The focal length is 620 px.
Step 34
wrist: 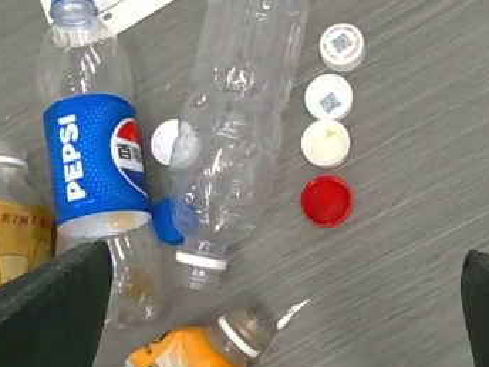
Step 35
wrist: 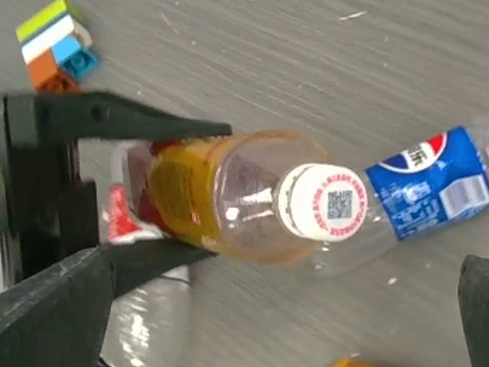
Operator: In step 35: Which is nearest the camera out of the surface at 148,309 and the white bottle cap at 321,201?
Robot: white bottle cap at 321,201
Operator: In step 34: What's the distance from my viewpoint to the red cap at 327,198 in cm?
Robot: 38.3
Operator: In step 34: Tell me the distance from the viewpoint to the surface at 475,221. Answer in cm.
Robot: 36.4
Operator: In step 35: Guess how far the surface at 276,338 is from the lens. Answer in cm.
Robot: 48.3
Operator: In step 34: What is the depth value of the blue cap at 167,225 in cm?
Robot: 40.3
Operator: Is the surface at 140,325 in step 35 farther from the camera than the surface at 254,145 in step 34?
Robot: Yes.
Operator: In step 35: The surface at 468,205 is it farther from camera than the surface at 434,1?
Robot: No.
